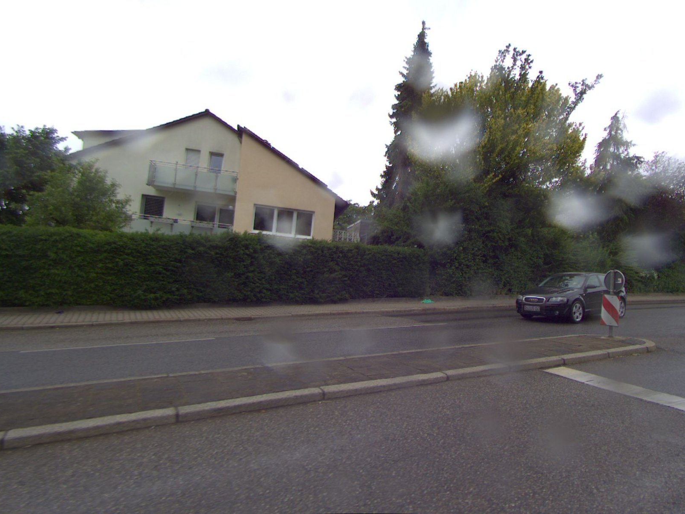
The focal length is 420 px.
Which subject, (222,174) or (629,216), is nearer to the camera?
(222,174)

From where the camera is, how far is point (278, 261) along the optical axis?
14.6 m

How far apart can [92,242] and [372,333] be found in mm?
9514

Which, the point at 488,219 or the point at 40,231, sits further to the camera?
the point at 488,219

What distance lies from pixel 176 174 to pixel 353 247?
11.9 metres

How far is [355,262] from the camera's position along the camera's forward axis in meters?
15.9

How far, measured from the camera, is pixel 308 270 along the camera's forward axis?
1507 cm

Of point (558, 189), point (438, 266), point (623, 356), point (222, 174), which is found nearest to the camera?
point (623, 356)

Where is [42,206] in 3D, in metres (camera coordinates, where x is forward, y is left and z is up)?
(13.71, 9.29, 1.52)

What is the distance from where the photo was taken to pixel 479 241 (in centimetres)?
1883

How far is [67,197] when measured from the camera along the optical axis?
1330 cm

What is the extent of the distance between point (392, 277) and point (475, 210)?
5334mm

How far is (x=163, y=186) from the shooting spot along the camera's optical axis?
23740 millimetres

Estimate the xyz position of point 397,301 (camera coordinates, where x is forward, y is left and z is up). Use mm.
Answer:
(15480, -2035, -1591)

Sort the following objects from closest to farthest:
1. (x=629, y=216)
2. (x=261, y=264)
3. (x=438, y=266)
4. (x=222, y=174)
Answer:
(x=261, y=264) < (x=438, y=266) < (x=222, y=174) < (x=629, y=216)

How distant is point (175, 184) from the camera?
2268 cm

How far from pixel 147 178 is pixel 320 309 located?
14011mm

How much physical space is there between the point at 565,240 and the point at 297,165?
14.7 m

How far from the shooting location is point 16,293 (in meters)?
11.5

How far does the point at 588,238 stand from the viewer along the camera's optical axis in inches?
984

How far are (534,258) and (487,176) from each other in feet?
17.1

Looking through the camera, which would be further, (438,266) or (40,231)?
(438,266)

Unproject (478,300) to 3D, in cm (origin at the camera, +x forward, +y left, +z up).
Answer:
(1693, -556, -169)
